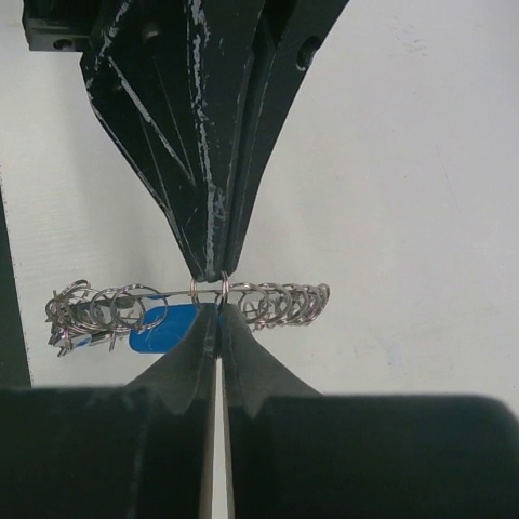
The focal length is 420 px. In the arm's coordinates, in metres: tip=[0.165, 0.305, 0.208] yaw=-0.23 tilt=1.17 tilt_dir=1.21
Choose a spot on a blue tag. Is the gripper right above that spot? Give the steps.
Blue tag: pixel (158, 340)
Where the gripper would land: (150, 351)
Gap right in the picture ~ -0.017 m
Gap up in the picture ~ -0.006 m (as if seen from straight overhead; perspective puts the point's pixel above the landing spot)
Picture right, in the arm's axes = (cos(yaw), sin(yaw)) = (cos(-0.23), sin(-0.23)) = (0.974, -0.228)
Picture up, in the arm's axes = (-sin(yaw), cos(yaw)) = (0.228, 0.974)
Move = gap right * picture right + gap up * picture up = -0.017 * (0.974, -0.228) + (-0.006) * (0.228, 0.974) = (-0.018, -0.002) m
Goal = tip + move = (0.165, 0.305) + (-0.018, -0.002) = (0.147, 0.303) m
Distance to move = sqrt((-0.018)**2 + (-0.002)**2) = 0.018 m
Lined up (within 0.02 m)? 0.018 < 0.02, so yes
